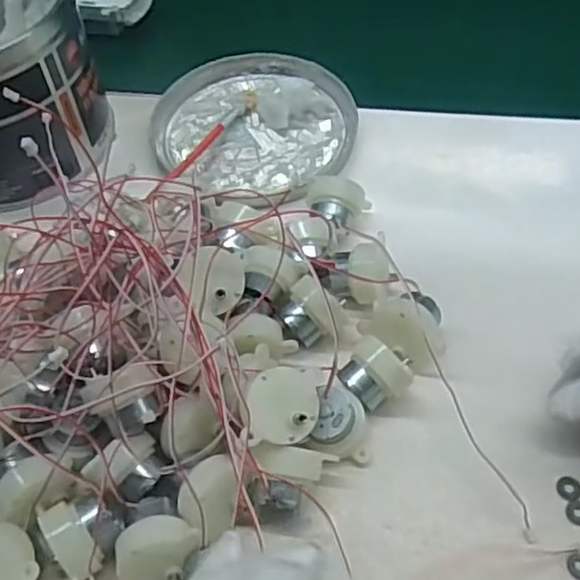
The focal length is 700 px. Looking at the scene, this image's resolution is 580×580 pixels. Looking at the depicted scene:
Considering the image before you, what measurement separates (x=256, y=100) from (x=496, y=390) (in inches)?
9.68

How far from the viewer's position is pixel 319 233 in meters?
0.382

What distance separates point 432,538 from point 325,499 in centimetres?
4.9

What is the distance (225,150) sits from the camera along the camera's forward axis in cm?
44.8

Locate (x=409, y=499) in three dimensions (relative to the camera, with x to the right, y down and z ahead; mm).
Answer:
(53, 93, 313)

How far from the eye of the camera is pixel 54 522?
0.284 m

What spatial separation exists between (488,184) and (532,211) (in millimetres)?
31

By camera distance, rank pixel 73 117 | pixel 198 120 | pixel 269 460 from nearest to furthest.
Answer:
1. pixel 269 460
2. pixel 73 117
3. pixel 198 120

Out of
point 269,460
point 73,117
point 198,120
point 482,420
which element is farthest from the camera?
point 198,120

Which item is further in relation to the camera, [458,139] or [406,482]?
[458,139]

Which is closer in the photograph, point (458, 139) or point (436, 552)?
point (436, 552)

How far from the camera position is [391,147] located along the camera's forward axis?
0.442m

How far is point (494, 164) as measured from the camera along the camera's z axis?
430 mm

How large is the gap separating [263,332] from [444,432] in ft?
0.321

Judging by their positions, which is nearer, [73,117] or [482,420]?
[482,420]

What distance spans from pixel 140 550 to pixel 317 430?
0.087 meters

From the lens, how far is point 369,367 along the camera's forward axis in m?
0.321

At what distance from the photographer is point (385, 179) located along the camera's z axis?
0.428 m

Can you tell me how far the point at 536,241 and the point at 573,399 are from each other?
122 mm

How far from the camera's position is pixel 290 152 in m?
0.446

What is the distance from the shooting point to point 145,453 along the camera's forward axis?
0.306m

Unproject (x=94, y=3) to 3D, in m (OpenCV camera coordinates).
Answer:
(-0.141, -0.208, 0.511)

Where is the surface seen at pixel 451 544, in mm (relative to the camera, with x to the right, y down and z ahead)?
(69, 109, 300)
